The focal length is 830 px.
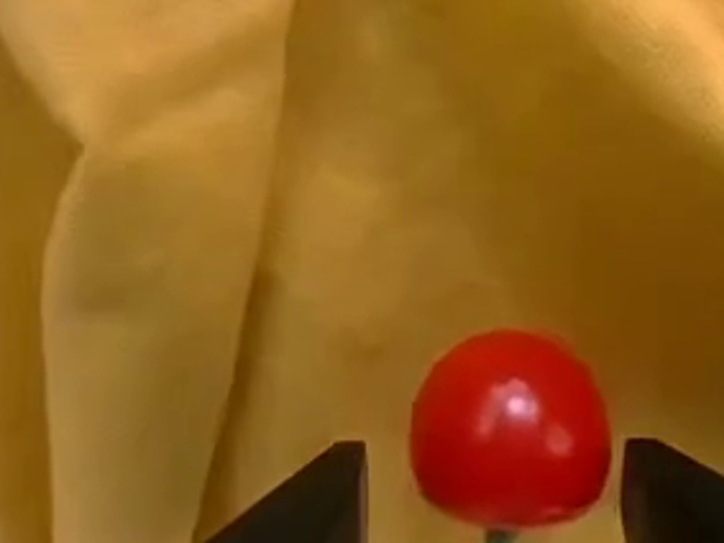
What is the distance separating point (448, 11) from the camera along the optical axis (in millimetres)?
91

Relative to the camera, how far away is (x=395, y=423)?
0.110m

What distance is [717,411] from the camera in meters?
0.100

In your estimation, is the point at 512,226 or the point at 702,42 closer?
the point at 702,42

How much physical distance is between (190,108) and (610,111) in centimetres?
4.1

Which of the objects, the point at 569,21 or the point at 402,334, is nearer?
the point at 569,21

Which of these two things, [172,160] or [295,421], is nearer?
[172,160]

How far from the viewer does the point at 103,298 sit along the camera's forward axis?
8.8 centimetres

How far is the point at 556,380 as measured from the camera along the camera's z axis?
3.83 inches

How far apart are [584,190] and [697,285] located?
0.017m

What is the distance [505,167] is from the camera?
0.319 ft

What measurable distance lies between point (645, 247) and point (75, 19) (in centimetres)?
6.2

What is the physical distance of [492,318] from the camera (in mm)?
105

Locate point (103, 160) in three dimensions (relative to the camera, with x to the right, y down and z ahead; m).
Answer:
(-0.022, -0.010, 0.075)

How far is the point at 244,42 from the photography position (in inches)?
3.19

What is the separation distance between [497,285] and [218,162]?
39 millimetres

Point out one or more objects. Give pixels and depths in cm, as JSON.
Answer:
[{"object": "red toy cherry", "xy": [507, 426], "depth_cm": 9.5}]

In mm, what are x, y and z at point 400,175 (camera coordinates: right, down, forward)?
(5, -11, 100)
